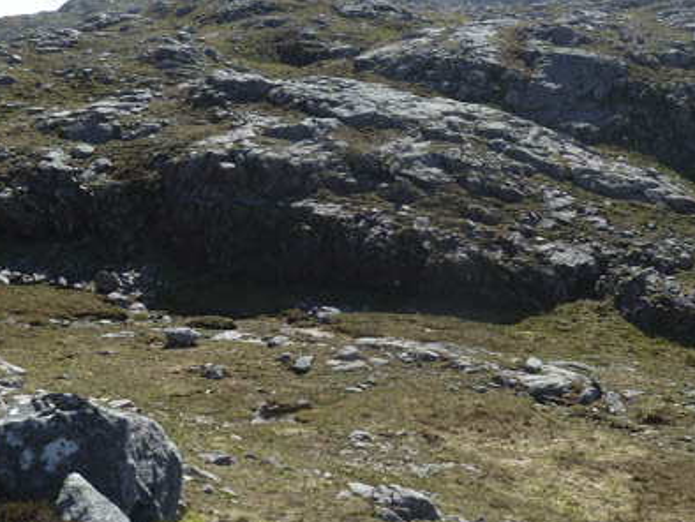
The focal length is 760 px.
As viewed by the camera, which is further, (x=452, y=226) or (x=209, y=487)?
(x=452, y=226)

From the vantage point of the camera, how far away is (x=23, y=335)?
44427mm

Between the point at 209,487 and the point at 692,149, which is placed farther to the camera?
the point at 692,149

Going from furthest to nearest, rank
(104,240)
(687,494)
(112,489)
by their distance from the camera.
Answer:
(104,240) → (687,494) → (112,489)

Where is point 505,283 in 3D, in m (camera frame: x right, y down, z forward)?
(10.93, 1.50, 51.46)

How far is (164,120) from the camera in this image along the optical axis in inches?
2820

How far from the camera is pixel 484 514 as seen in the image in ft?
77.3

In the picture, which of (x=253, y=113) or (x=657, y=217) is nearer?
(x=657, y=217)

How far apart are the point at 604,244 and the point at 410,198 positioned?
14.9 meters

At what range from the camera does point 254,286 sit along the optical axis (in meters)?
56.0

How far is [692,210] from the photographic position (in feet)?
189

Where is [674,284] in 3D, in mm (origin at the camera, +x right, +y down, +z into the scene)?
(21751, 1579, 48495)

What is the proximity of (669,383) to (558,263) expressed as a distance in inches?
567

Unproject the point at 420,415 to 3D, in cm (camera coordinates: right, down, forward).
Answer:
(333, 684, 3381)

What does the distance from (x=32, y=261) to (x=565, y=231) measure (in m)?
40.1

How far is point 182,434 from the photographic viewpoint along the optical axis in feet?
93.5

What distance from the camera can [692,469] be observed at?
29739mm

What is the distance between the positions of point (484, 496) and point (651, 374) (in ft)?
63.2

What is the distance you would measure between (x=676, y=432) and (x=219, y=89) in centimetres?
5577

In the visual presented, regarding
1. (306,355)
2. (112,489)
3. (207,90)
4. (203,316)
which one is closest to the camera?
(112,489)

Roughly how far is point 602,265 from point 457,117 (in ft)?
74.2

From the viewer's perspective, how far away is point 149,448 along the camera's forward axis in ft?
58.0

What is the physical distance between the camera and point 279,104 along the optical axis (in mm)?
71765
